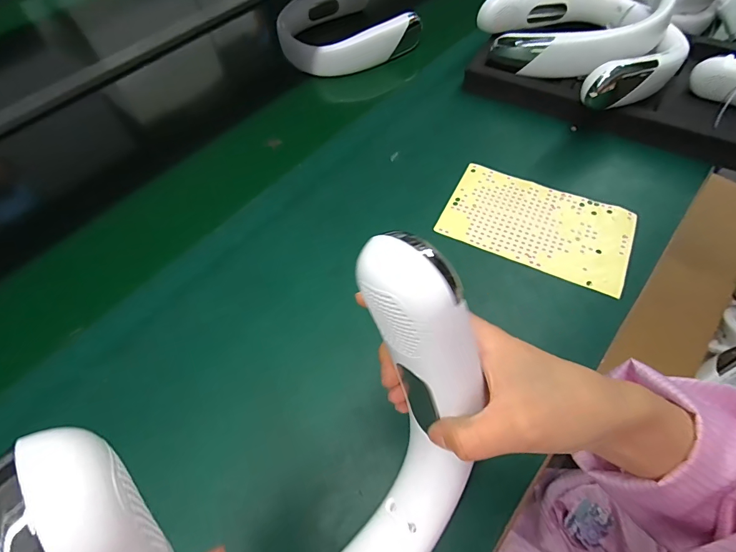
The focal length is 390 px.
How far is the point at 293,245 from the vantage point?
40.8cm

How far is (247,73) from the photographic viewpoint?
67.01 inches

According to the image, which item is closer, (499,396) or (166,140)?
(499,396)

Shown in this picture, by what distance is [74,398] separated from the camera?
0.331 m

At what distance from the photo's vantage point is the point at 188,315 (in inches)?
15.04

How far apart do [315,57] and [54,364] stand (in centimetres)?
51.8

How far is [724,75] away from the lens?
448 mm

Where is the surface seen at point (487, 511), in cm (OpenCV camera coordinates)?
(8.8, 17.3, 28.4)

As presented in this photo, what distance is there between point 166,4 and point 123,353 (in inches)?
61.18

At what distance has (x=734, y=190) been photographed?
31.15 inches

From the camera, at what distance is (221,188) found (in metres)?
0.543

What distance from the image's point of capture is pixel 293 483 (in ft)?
0.981

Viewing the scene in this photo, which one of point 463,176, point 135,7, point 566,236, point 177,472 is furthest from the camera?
point 135,7

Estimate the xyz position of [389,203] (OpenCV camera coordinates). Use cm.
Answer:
(2.4, -8.3, 43.9)

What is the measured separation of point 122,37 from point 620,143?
1.642 meters

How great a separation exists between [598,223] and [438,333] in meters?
0.331

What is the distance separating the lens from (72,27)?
48.84 inches

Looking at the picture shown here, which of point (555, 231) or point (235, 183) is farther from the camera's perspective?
point (235, 183)

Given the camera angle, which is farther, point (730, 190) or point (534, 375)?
point (730, 190)

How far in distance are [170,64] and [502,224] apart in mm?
1669

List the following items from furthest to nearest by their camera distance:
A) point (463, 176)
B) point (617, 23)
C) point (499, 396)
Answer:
1. point (617, 23)
2. point (463, 176)
3. point (499, 396)

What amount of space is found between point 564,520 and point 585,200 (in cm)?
33.4

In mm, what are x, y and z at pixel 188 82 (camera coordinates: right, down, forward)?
(-757, -815, 1625)
